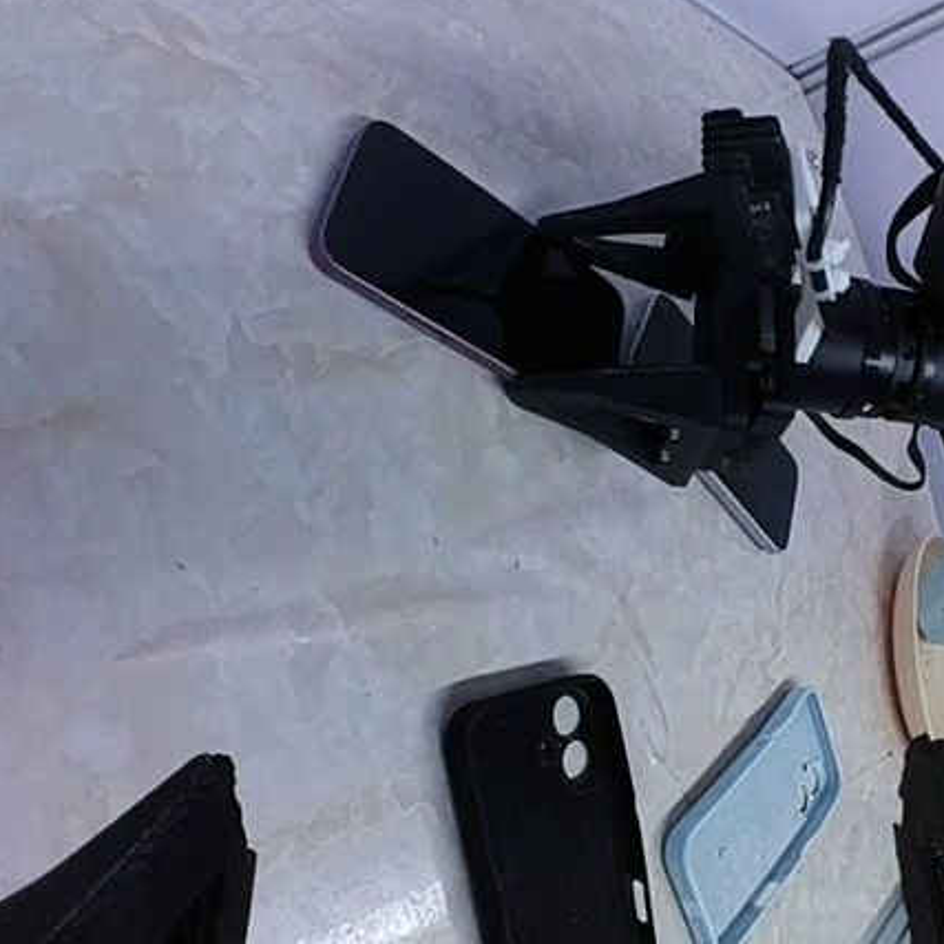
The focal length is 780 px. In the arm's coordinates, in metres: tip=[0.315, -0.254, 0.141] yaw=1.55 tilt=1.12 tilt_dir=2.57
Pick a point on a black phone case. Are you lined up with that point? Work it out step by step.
Black phone case: pixel (551, 845)
Spot straight below the gripper: (204, 757)
Error right in the image ≈ 0.126 m
Error up in the image ≈ -0.029 m
Image right, in the arm's axes = (cos(yaw), sin(yaw)) = (cos(1.55), sin(1.55)) = (0.021, 1.000)
Image up, in the arm's axes = (-sin(yaw), cos(yaw)) = (-1.000, 0.021)
Move = error right * image right + error up * image up = 0.126 * (0.021, 1.000) + (-0.029) * (-1.000, 0.021) = (0.032, 0.125) m
Target = tip + move = (0.315, -0.254) + (0.032, 0.125) = (0.347, -0.129) m
Length of the move = sqrt(0.032^2 + 0.125^2) = 0.129 m
Lined up (within 0.02 m)? 0.129 >= 0.02, so no
